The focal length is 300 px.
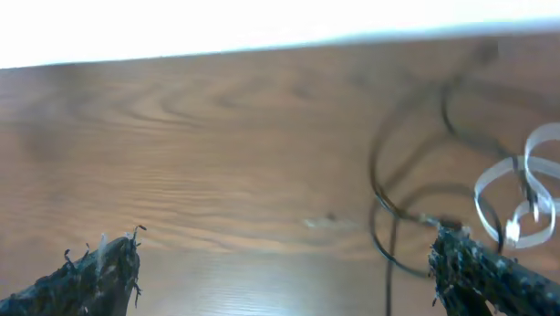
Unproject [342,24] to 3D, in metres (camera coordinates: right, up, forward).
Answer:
(0.100, 0.214, 0.472)

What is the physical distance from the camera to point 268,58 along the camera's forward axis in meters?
0.523

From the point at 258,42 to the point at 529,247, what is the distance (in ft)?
1.638

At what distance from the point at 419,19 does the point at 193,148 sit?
0.414 meters

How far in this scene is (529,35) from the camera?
452 mm

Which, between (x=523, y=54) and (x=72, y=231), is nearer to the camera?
(x=523, y=54)

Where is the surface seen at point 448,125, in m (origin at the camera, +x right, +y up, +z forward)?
(0.248, 0.048, 0.436)

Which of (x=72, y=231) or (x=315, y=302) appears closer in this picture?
(x=315, y=302)

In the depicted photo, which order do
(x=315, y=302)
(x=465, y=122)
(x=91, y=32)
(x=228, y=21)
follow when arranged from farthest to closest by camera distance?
1. (x=91, y=32)
2. (x=228, y=21)
3. (x=465, y=122)
4. (x=315, y=302)

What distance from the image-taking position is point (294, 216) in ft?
1.440

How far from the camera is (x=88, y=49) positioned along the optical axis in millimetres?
561

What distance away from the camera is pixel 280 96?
49.8 centimetres

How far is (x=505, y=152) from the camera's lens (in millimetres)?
412

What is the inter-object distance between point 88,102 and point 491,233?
27.72 inches

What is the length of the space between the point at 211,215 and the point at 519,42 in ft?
1.784

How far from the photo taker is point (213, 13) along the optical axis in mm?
459

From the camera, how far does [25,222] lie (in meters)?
0.517
